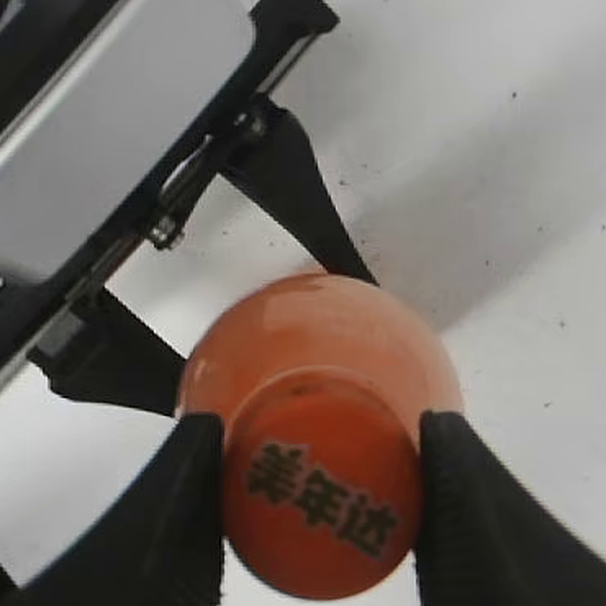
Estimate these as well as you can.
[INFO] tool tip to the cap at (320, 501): 0.01 m
